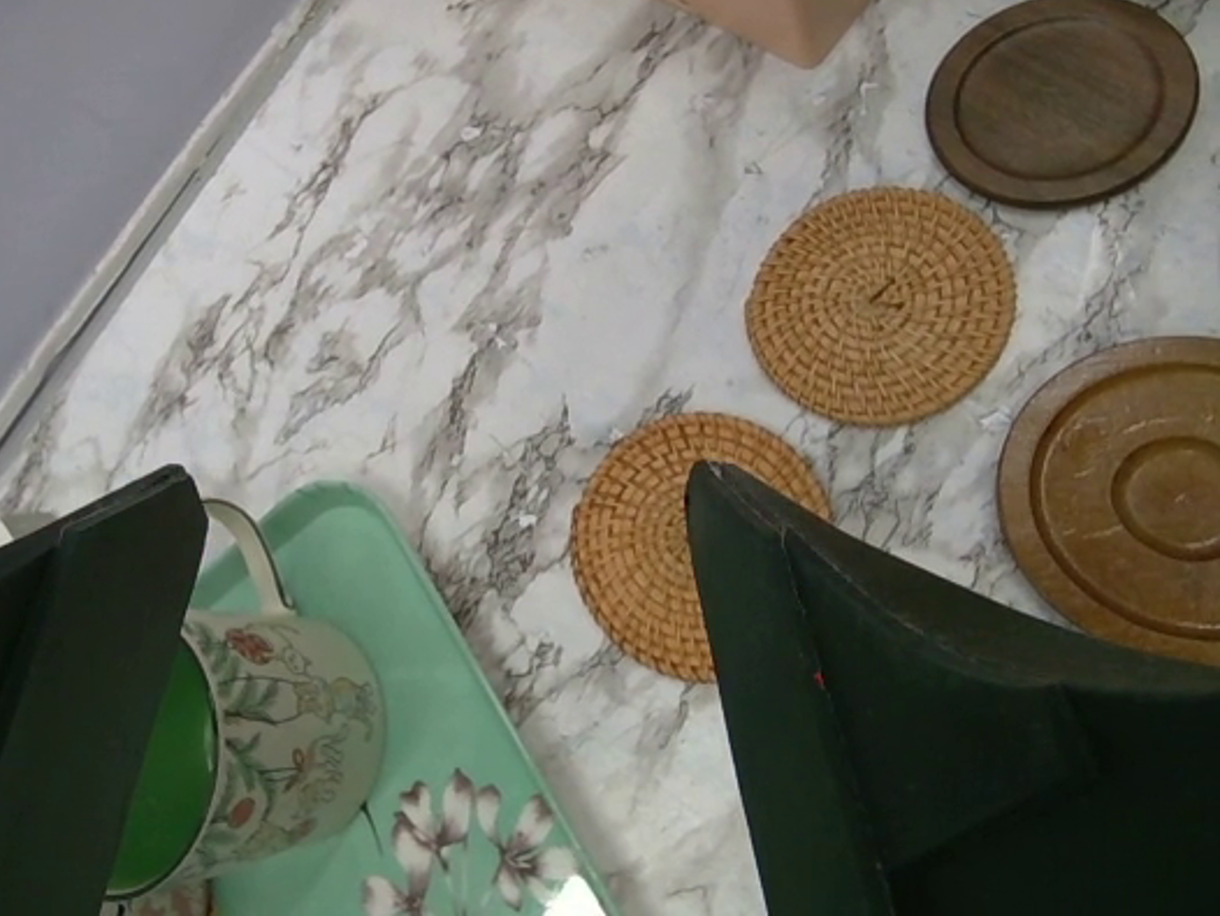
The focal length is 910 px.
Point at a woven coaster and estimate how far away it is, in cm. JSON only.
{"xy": [882, 300], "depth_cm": 35.7}
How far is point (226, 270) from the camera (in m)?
0.53
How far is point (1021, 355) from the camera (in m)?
0.34
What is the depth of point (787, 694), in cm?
10.4
